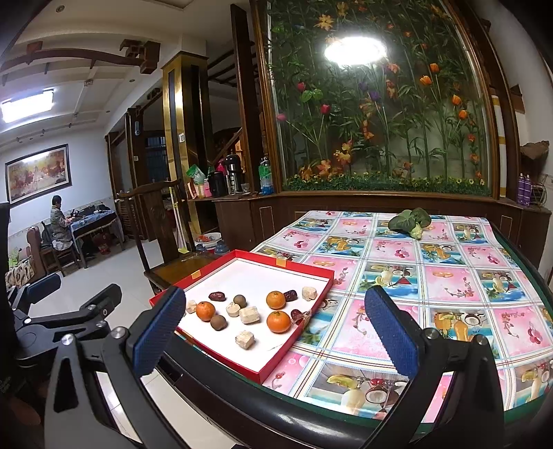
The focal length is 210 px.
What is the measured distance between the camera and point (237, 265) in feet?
1.69

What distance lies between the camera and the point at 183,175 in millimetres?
2177

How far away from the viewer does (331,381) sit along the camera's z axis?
0.20 metres

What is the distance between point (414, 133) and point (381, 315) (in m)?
1.58

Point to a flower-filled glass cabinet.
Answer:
[380, 121]

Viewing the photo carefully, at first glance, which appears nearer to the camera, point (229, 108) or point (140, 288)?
point (140, 288)

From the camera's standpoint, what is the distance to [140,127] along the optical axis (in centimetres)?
297.6

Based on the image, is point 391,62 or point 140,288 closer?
point 391,62

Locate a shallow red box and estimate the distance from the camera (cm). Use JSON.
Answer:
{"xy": [221, 355], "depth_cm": 23.0}

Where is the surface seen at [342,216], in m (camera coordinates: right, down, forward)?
(0.267, -0.044, 0.802)

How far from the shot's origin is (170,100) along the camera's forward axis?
6.460ft

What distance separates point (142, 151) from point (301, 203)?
321.6cm

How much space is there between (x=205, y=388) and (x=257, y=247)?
430 mm

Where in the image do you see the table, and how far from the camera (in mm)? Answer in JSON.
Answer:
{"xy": [449, 276], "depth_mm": 334}

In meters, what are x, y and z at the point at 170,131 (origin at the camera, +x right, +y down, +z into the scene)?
(-1.216, -1.139, 2.109)

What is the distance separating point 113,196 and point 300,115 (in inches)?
174.73

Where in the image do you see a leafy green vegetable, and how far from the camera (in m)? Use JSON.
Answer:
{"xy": [409, 219], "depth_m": 0.555}

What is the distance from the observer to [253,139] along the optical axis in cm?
178.1

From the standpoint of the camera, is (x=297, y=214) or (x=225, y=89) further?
(x=225, y=89)

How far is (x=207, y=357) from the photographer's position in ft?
0.82

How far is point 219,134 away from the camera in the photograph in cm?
524.3
